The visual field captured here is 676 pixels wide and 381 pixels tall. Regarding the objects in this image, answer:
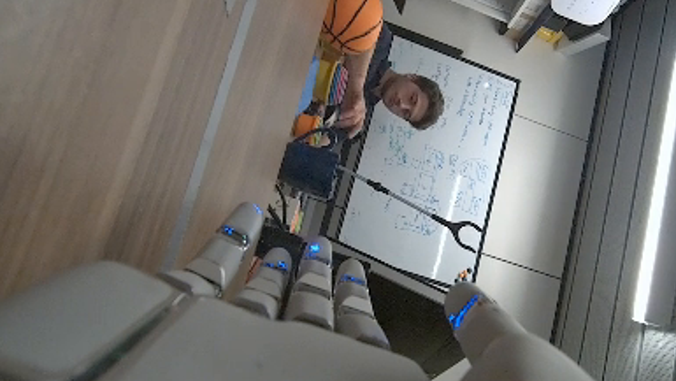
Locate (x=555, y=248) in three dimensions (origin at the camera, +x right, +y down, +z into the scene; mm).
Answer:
(1379, 337, 2281)

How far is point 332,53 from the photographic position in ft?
2.622

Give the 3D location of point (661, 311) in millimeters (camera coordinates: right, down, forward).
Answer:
(1379, 475, 1459)

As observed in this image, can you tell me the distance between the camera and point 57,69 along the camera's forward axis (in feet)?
0.461

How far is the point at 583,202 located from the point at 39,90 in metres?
2.695

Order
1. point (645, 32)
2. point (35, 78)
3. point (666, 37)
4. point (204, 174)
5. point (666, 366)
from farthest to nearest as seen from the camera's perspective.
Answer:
point (645, 32)
point (666, 37)
point (666, 366)
point (204, 174)
point (35, 78)

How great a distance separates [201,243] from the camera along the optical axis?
1.021 ft

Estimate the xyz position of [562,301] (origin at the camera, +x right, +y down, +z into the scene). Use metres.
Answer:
(1.384, 0.628, 2.186)

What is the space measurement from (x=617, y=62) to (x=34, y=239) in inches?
119.26

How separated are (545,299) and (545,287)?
7.0cm

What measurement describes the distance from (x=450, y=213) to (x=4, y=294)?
2.031 meters

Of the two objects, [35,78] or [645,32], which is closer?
[35,78]

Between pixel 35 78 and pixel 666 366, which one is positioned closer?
pixel 35 78

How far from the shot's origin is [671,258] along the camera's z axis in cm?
149.6

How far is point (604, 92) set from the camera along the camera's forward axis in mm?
2402

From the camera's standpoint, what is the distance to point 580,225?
7.328ft

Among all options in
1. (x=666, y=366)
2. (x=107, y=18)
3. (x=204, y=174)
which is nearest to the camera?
(x=107, y=18)

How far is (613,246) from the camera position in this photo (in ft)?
6.257

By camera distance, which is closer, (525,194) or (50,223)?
(50,223)

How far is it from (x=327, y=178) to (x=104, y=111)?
553mm

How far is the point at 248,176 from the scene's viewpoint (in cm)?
39.2

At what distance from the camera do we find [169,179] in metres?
0.235

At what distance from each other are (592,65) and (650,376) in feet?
6.234
